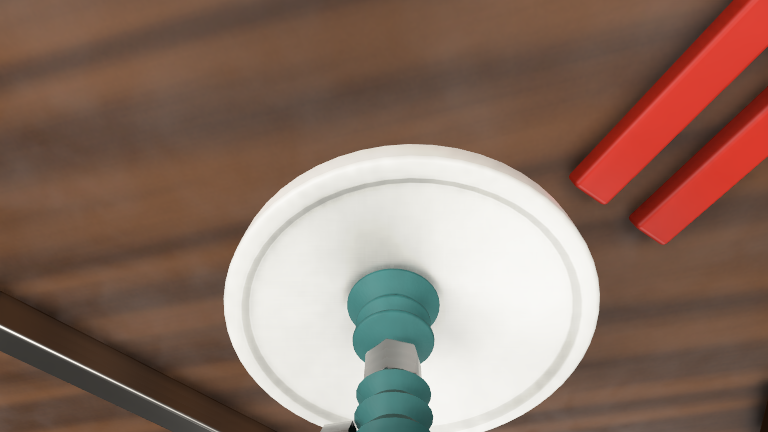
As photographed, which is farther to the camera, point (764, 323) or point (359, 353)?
point (764, 323)

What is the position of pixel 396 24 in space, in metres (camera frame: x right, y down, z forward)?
(0.004, -0.069, 0.160)

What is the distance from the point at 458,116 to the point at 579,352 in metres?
0.10

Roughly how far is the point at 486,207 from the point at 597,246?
12.4 cm

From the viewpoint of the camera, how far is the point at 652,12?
15.7 cm

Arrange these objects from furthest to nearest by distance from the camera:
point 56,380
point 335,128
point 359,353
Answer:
1. point 56,380
2. point 335,128
3. point 359,353

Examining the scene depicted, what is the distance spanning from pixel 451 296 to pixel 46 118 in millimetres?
176

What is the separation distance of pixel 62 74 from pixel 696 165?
251 millimetres

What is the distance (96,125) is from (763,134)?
260mm

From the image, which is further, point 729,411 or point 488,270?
point 729,411

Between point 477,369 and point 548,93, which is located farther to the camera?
point 548,93

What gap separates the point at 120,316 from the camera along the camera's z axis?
0.23 metres

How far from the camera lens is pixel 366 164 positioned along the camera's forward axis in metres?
0.10

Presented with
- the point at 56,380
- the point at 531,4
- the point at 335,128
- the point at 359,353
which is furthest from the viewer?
the point at 56,380

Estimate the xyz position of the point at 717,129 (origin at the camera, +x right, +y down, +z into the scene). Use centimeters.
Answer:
(13.3, -3.4, 17.7)

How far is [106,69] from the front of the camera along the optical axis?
0.557 feet

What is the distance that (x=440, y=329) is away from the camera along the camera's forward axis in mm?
127

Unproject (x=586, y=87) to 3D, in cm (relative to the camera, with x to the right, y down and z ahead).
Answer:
(7.7, -4.9, 17.0)

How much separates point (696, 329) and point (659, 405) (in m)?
0.06

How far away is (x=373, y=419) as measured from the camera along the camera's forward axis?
8.4 cm

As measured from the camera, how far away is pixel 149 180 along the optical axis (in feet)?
0.63

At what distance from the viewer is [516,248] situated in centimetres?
11.3

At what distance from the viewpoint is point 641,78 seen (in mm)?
168
